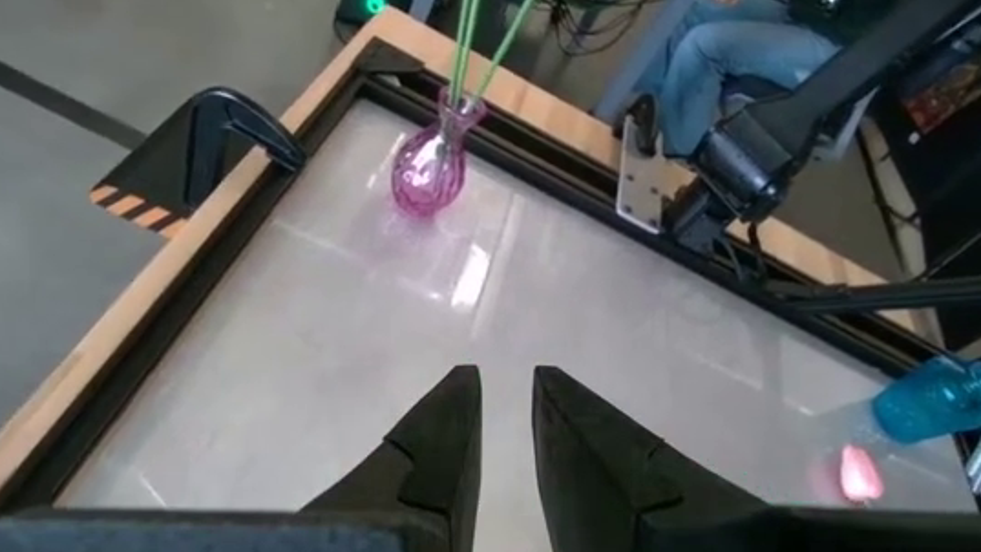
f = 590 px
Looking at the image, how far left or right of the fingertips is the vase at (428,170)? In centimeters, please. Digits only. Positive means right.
-3.6

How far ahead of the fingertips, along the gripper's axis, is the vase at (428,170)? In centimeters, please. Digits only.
38.2

